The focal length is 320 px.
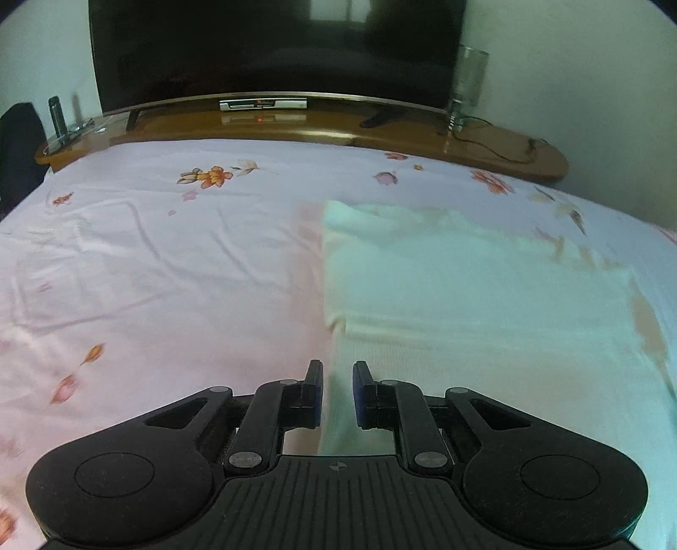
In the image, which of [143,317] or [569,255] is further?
[569,255]

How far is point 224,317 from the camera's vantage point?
0.694 feet

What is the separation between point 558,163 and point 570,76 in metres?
0.398

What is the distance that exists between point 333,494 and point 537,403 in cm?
18.5

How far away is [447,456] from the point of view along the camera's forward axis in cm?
6.0

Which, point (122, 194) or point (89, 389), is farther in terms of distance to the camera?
point (122, 194)

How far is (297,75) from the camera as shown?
0.715m

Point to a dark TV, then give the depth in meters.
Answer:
(275, 47), 0.652 meters

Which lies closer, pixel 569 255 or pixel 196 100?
pixel 569 255

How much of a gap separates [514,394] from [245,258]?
23.1 cm

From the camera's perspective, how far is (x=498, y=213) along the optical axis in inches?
13.72

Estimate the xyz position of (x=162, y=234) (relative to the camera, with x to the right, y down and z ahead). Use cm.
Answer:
(-17.4, -5.6, 27.1)

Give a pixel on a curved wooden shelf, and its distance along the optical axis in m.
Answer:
(296,127), 0.744 m

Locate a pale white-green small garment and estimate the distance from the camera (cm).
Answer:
(474, 288), 24.5 cm

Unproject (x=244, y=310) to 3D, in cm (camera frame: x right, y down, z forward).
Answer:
(-6.8, 1.3, 21.8)

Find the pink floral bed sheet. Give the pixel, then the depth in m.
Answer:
(169, 262), 0.245 m

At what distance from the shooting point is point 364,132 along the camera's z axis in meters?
0.709

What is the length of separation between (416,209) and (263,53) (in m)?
0.719

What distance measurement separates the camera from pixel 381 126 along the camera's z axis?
744 mm

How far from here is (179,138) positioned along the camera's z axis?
73.9 centimetres

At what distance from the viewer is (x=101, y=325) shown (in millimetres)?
193

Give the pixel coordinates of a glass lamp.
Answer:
(466,85)
